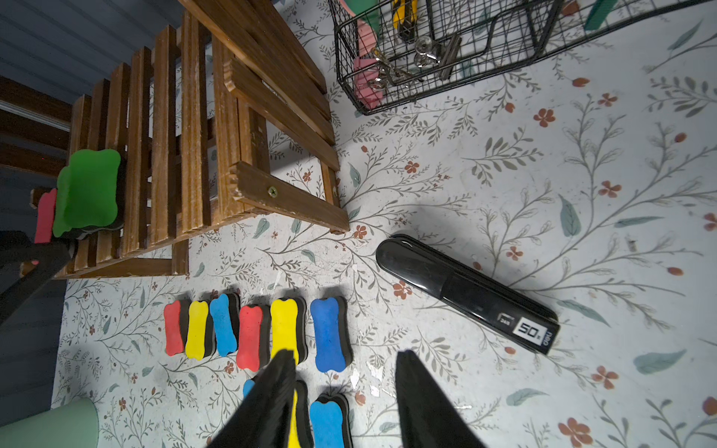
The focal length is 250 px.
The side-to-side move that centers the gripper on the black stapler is 93 millimetres right.
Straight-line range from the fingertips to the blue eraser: 188 millimetres.
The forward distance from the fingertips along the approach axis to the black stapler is 92 millimetres.
